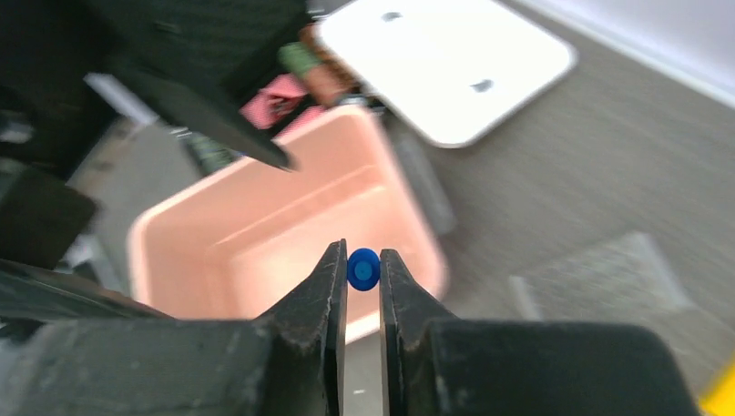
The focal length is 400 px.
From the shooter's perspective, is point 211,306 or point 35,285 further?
point 211,306

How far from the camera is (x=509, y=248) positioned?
44.1 centimetres

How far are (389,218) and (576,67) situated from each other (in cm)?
30.1

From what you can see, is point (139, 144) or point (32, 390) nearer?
point (32, 390)

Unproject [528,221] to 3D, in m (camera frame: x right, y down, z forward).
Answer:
(0.183, 0.016, 0.444)

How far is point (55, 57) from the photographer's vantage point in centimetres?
15.4

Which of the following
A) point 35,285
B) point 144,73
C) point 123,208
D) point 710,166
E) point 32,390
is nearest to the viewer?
point 32,390

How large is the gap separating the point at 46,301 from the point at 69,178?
70 millimetres

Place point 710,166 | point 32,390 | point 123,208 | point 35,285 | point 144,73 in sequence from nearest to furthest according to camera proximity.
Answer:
point 32,390 < point 35,285 < point 144,73 < point 710,166 < point 123,208

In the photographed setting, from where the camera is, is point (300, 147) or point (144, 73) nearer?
point (144, 73)

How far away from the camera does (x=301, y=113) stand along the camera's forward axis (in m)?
0.578

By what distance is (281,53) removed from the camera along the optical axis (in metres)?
0.602

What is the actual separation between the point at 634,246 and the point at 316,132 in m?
0.335

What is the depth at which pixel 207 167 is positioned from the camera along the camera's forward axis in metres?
0.568

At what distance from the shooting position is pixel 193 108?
18.4cm

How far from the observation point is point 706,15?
39.8cm

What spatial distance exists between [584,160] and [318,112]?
350 millimetres

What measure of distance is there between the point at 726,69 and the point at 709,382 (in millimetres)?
327

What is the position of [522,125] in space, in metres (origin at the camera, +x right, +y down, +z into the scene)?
(0.192, -0.103, 0.485)

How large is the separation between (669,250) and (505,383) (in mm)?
467

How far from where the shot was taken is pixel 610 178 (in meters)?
0.431

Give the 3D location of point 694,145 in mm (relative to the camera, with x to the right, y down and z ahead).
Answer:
(352, -68, 416)

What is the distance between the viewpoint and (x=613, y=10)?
47.6 cm
